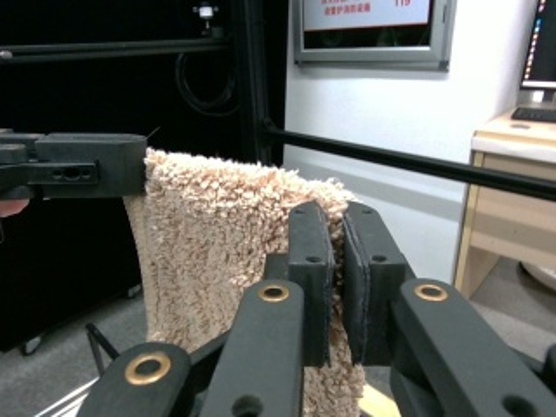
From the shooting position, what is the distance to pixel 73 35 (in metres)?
1.088

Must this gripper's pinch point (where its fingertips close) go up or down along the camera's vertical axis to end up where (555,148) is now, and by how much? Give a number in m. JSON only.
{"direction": "up", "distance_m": 0.173}

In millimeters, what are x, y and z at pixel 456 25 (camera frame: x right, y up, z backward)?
(528, 544, -1085)

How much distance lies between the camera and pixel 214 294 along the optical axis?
169 mm

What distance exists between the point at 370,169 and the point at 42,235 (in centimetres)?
120.6

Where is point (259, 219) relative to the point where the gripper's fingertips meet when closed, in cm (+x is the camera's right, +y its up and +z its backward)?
(-2.1, 0.2, -2.6)

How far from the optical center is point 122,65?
120.3cm

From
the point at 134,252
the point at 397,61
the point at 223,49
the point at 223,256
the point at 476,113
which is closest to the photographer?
the point at 223,256

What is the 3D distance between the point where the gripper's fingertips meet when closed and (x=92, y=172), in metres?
0.097

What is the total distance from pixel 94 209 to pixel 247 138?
0.620 m

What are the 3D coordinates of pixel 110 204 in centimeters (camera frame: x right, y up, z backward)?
(-62.8, 1.6, -145.3)

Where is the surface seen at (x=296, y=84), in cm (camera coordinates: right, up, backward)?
(7.9, 52.5, -159.3)

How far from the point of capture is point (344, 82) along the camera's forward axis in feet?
4.660

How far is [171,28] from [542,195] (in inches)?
46.66

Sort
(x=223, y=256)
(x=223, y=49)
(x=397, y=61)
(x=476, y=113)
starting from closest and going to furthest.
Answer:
1. (x=223, y=256)
2. (x=476, y=113)
3. (x=397, y=61)
4. (x=223, y=49)

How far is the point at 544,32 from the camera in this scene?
4.148ft

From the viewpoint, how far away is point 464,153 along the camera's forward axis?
3.906 ft

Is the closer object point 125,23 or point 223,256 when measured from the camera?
point 223,256

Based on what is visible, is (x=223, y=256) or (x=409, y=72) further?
(x=409, y=72)

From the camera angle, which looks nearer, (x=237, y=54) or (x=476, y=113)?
(x=476, y=113)

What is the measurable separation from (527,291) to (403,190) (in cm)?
73.4

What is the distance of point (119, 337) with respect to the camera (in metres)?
1.485

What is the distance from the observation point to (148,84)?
1.271 metres

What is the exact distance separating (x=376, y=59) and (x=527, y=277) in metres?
1.184

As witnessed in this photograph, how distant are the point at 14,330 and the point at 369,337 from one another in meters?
1.643

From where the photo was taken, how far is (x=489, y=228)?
125.1 cm

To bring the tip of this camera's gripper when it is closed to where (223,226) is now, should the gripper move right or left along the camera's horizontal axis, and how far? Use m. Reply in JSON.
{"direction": "left", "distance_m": 0.037}
